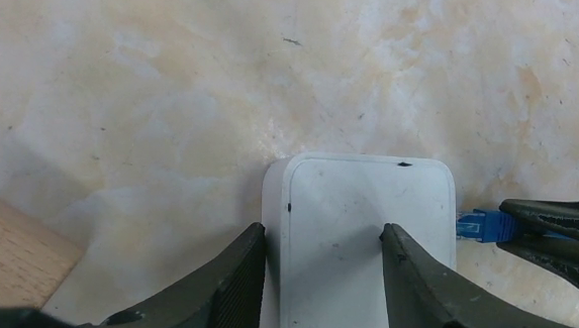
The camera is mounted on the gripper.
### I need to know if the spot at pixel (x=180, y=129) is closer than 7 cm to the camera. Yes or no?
no

